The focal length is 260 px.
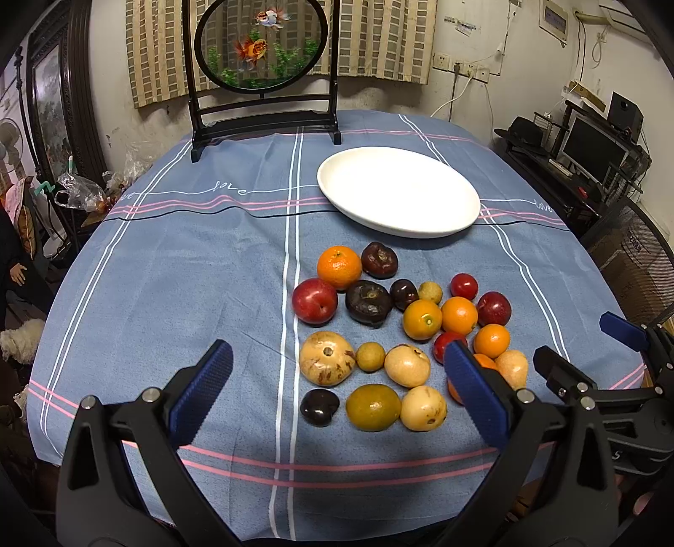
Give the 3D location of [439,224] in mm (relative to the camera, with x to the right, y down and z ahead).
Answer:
(145, -61, 345)

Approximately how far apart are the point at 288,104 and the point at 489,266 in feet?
3.844

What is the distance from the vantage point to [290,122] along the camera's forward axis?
555 mm

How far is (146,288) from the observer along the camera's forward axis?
25.5cm

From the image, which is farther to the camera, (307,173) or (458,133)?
(458,133)

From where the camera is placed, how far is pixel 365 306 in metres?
0.232

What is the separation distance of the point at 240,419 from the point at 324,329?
0.370ft

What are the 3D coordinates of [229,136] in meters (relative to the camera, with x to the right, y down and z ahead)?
(-0.287, -0.352, 0.589)

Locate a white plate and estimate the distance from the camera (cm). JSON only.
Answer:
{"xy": [398, 192], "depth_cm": 39.6}

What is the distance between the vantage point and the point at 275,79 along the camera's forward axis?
470mm

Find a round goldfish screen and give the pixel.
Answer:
[263, 46]

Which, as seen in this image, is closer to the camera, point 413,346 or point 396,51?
point 413,346

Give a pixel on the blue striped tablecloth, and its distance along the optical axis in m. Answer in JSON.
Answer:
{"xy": [189, 274], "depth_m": 0.274}

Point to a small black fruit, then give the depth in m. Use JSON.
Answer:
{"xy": [318, 406], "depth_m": 0.171}

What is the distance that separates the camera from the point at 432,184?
418mm

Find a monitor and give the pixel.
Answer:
(590, 147)

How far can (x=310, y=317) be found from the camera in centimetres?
22.6

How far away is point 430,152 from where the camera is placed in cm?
51.2

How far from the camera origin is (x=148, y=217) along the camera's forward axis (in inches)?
13.38

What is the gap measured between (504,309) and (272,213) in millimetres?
318

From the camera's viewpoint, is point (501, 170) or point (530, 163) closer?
point (501, 170)

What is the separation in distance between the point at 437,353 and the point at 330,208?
0.799ft
